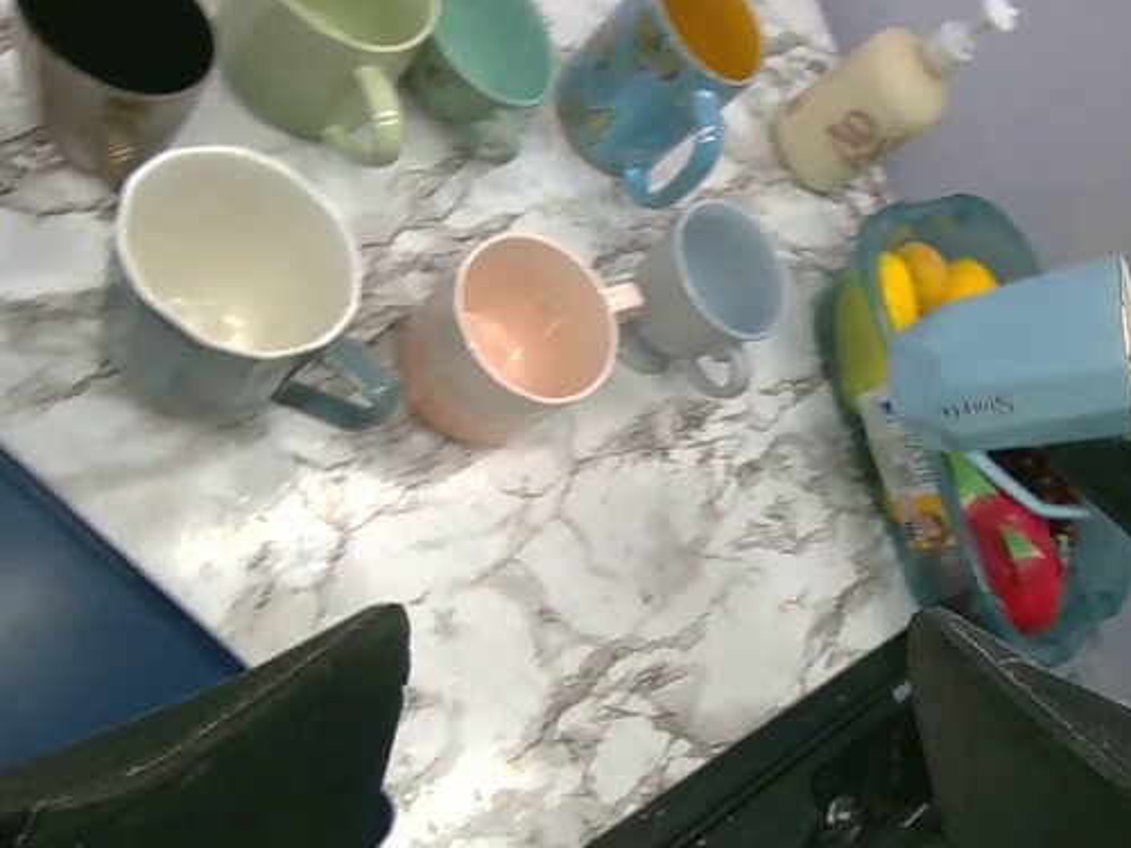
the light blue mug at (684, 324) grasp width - 9.1 cm
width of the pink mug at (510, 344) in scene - 8.9 cm
